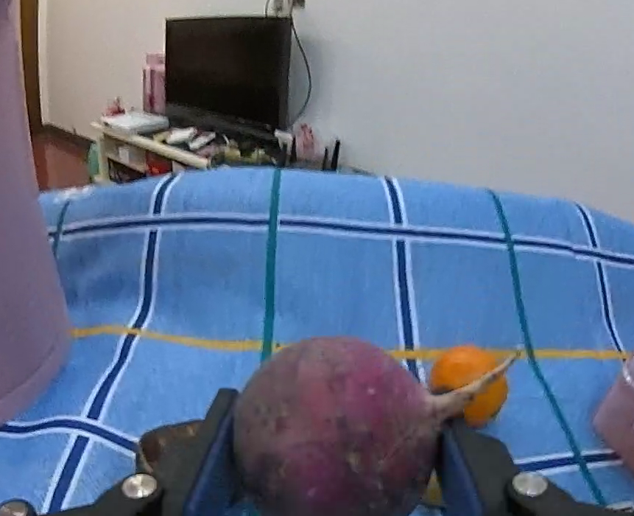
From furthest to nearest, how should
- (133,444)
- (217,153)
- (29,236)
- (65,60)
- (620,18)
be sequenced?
(65,60)
(217,153)
(620,18)
(29,236)
(133,444)

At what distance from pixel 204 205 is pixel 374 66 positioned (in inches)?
54.44

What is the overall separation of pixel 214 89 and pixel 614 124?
1529 millimetres

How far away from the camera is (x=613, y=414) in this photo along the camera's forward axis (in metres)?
0.186

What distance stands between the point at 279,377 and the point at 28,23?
4492mm

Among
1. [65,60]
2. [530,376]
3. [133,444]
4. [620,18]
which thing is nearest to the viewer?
[133,444]

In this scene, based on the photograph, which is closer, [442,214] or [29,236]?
[29,236]

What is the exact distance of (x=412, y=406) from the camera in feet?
0.306

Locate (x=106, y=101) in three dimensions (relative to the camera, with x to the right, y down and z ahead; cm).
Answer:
(-145.2, -109.2, 273.5)

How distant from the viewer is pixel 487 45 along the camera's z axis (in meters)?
1.209

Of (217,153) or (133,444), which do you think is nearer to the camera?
(133,444)

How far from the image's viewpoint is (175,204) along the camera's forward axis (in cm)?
28.3

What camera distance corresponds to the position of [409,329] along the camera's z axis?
0.253 m

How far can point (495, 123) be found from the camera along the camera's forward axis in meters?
1.283

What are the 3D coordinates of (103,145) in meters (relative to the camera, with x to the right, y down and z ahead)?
(-1.157, -0.619, 2.196)

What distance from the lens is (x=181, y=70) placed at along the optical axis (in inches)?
74.69

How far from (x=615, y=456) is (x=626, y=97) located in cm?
121.4

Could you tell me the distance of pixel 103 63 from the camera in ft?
8.647

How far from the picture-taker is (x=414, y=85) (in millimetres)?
1408

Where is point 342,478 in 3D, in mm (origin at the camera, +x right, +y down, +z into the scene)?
(5, 43, 81)

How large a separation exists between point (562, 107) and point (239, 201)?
1211 millimetres

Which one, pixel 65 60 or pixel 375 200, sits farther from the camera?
pixel 65 60

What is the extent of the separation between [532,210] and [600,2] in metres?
1.135
